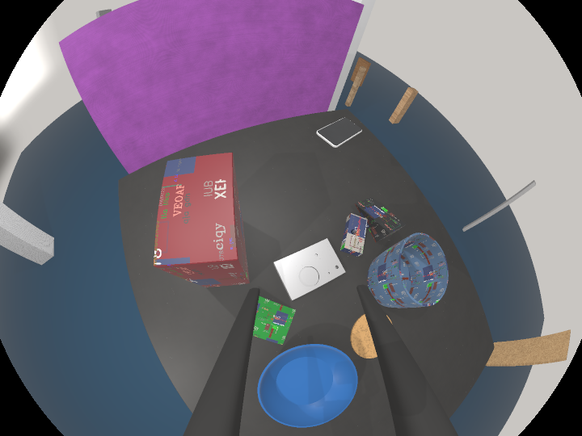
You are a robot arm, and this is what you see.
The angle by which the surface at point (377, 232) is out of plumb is 0 deg.
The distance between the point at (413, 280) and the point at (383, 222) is 0.155 m.
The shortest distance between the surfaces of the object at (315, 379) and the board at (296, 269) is 0.082 m.
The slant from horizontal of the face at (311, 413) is 47 deg.
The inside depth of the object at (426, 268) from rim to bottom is 0.108 m.
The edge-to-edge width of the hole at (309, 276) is 0.038 m.
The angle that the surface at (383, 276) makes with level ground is 88 deg.
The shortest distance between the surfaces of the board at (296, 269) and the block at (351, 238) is 0.017 m.
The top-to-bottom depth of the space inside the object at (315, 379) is 0.037 m.
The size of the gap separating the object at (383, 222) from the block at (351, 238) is 0.006 m.
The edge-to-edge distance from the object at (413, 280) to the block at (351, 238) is 0.032 m.
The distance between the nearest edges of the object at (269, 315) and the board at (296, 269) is 0.013 m.
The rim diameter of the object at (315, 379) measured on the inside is 0.161 m.
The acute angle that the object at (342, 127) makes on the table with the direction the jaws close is 44 deg.
